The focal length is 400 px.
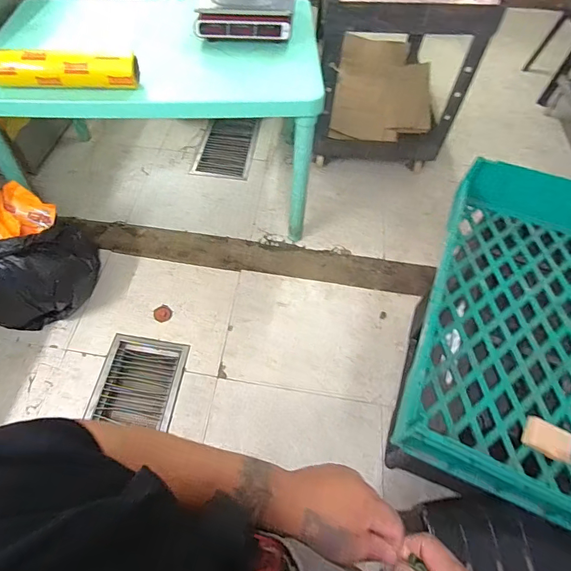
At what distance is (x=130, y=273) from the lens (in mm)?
1639

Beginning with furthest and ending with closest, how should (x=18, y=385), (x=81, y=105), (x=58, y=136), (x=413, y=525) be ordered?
(x=58, y=136) > (x=18, y=385) > (x=81, y=105) > (x=413, y=525)

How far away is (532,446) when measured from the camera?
2.711 feet

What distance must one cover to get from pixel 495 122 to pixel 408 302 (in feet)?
3.593

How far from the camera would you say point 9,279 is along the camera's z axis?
1.271 meters

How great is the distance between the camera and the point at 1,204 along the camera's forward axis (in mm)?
1310

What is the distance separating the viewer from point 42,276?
1.298m

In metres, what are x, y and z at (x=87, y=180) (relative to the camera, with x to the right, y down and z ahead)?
(-1.021, -0.544, 1.918)

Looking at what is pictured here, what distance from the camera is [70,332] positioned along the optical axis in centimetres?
149.2

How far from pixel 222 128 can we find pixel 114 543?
7.513 feet

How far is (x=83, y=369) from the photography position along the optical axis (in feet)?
4.710

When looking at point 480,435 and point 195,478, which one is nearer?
point 195,478

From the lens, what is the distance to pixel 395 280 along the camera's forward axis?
5.870 ft

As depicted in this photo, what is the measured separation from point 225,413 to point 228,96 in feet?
3.977

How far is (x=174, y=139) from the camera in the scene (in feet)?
6.911

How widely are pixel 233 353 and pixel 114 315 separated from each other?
19.99 inches

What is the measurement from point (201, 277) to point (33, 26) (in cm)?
121.7

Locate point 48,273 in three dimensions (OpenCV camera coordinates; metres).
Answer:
(-0.827, -0.042, 1.305)

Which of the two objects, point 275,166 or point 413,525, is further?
point 275,166

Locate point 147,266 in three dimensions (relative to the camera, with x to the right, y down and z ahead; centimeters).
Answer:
(-60.3, -8.5, 166.8)

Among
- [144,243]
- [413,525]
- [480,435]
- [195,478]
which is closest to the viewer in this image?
[195,478]

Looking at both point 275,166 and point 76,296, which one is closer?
point 76,296

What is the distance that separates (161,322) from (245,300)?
35.3 centimetres
